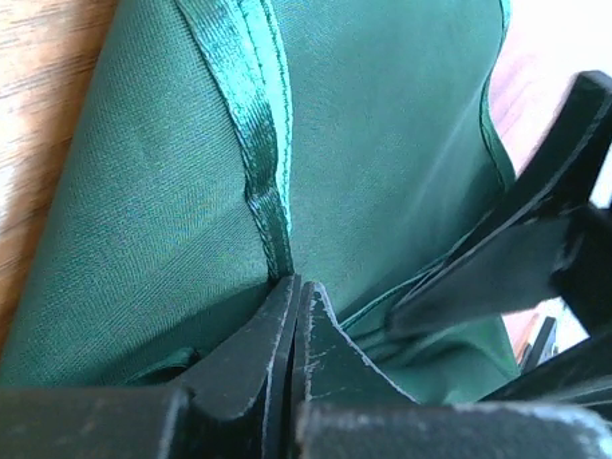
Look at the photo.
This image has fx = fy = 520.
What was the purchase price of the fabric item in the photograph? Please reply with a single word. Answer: Unknown
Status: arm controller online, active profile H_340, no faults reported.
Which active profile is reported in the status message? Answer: The active profile is H_340.
How far is it from pixel [87, 133] over to the point at pixel [347, 56] in m? No need to be exact. Answer: 0.08
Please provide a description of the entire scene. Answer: A dark green fabric item with shiny green trim fills most of the view, lying on what appears to be a brown wood-grain surface. Black gripper parts extend in from the bottom and the right, with the tips at the bottom meeting at the fabric. A pale, bright area is visible in the upper right corner.
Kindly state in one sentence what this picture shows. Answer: The picture shows a close view of black gripper fingers at a piece of green fabric with glossy trim.
